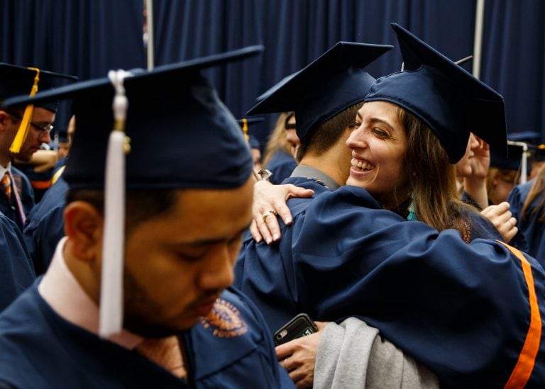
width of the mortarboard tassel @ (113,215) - 0.02 m
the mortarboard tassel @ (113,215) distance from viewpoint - 1.02 m
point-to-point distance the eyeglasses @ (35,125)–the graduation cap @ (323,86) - 0.90 m
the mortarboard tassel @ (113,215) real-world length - 0.28 m
